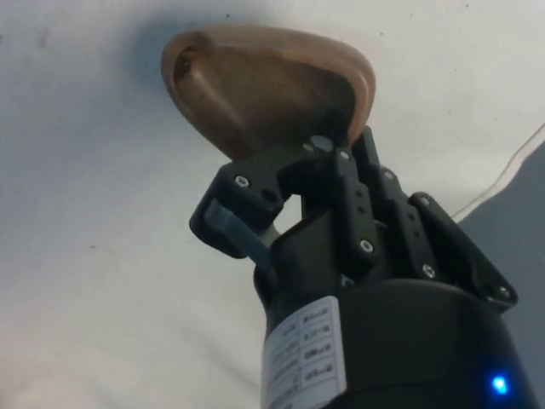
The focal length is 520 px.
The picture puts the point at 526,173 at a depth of 49.5 centimeters.
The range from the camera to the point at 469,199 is 50.8 centimeters.
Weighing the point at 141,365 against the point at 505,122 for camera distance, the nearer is the point at 505,122.
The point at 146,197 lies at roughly 34.3 centimeters from the camera.
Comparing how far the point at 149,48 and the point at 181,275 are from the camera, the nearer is the point at 149,48.
